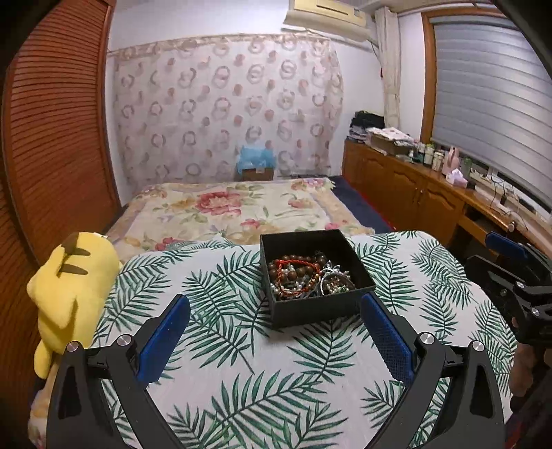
<question>Estimate depth: the floral blanket at [228, 207]. [m]</question>
<answer>Along the camera's viewing axis, the floral blanket at [228, 207] is 1.120 meters out.</answer>
<question>From where the camera is, is the black open box at [321, 311] the more distant one compared to the palm-leaf tablecloth at [242, 380]? (yes/no)</question>
<answer>Yes.</answer>
<question>Need the farther of point [273, 410] and the wooden cabinet at [414, 193] from the camera.</question>
<answer>Between point [273, 410] and the wooden cabinet at [414, 193], the one lying at greater depth is the wooden cabinet at [414, 193].</answer>
<question>How far away from the viewer does point [168, 202] sit? [m]</question>
<answer>Seen from the camera, point [168, 202] lies at a depth of 1.116 meters.</answer>
<question>Depth to point [258, 334], please. [m]</question>
<answer>The depth of point [258, 334] is 0.239 meters.</answer>
